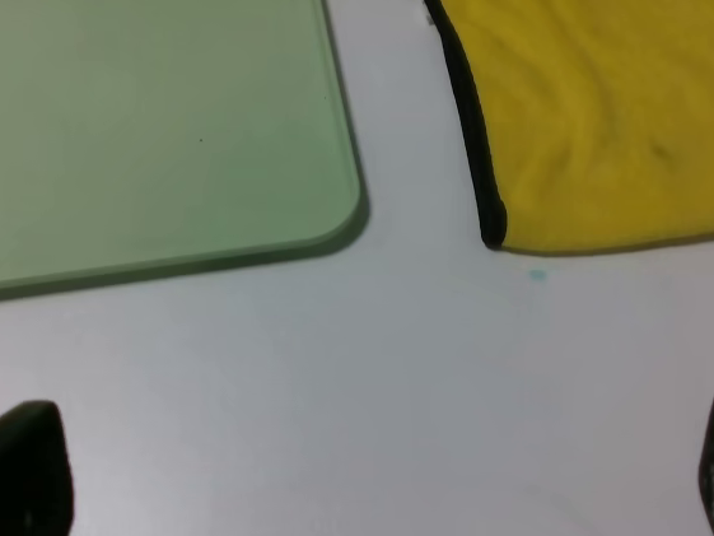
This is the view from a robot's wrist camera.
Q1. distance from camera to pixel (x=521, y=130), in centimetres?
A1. 47.9

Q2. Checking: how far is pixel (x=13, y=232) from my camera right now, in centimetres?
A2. 44.7

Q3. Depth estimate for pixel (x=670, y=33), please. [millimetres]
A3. 519

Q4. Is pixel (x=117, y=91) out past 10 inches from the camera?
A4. Yes

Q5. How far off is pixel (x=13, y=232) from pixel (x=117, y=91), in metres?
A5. 0.115

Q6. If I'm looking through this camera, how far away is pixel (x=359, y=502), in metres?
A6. 0.374

